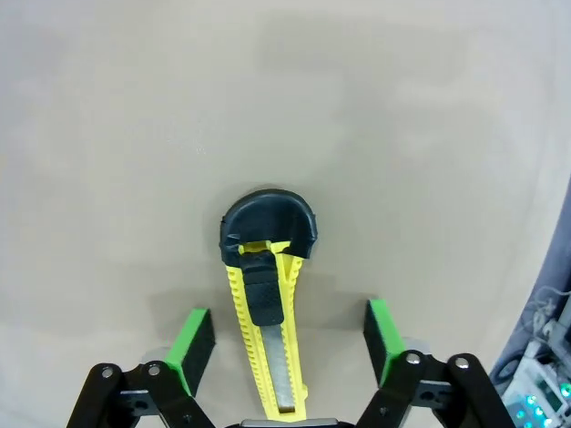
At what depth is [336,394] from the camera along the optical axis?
0.560 ft

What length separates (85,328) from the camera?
144mm

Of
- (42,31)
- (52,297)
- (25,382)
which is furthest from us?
(25,382)

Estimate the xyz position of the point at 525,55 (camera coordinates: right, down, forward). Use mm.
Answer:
(109, -72, 108)

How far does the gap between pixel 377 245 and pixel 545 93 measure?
4.46 inches

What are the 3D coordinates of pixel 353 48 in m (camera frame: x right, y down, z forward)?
(0.025, -0.060, 0.107)

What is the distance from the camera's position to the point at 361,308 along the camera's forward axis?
0.15 metres

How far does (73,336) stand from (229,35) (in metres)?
0.17

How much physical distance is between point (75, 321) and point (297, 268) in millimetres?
122

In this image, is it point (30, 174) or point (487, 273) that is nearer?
point (30, 174)

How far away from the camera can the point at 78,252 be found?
129 mm

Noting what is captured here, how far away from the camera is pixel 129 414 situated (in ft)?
0.28

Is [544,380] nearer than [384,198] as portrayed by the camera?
No

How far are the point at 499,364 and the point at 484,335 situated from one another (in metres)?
1.86

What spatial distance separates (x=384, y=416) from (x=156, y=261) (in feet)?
0.35

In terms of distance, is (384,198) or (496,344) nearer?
(384,198)

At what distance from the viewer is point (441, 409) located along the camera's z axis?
0.09 meters

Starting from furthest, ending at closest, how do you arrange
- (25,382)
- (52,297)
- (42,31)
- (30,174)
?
(25,382), (52,297), (30,174), (42,31)

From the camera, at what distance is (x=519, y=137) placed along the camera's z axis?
0.12 metres

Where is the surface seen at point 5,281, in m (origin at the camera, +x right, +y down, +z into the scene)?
(-0.156, 0.037, 0.132)

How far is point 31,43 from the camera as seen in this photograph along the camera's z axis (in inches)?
3.68

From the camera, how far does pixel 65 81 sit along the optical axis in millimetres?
102

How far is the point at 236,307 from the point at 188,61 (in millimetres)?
100
